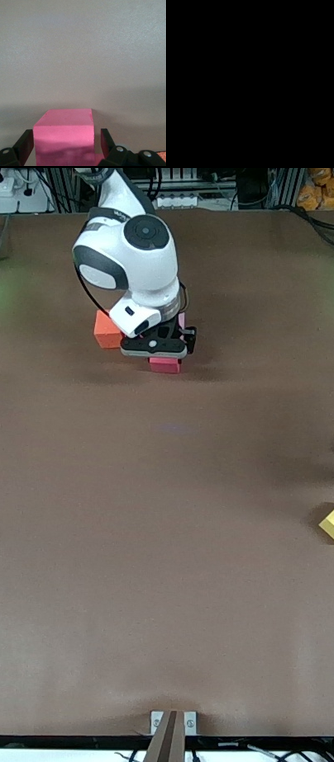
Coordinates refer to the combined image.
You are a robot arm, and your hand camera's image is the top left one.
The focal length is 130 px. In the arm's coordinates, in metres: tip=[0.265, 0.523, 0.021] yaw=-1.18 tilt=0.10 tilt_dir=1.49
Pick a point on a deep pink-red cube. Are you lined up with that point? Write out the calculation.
Deep pink-red cube: pixel (64, 133)
Going straight down, the gripper lands at: (67, 132)
Offset right in the image ≈ 0.003 m
Offset up in the image ≈ 0.014 m
Image right, in the arm's axes = (cos(yaw), sin(yaw)) = (cos(-1.18), sin(-1.18)) = (0.381, -0.925)
Image up, in the arm's axes = (-sin(yaw), cos(yaw)) = (0.925, 0.381)
Move = offset right · image right + offset up · image up = 0.003 · (0.381, -0.925) + 0.014 · (0.925, 0.381) = (0.014, 0.003) m
New position = tip + move = (0.265, 0.523) + (0.014, 0.003) = (0.279, 0.526) m
Distance to move = √(0.014² + 0.003²) = 0.014 m
Lined up (within 0.02 m)? 0.014 < 0.02, so yes
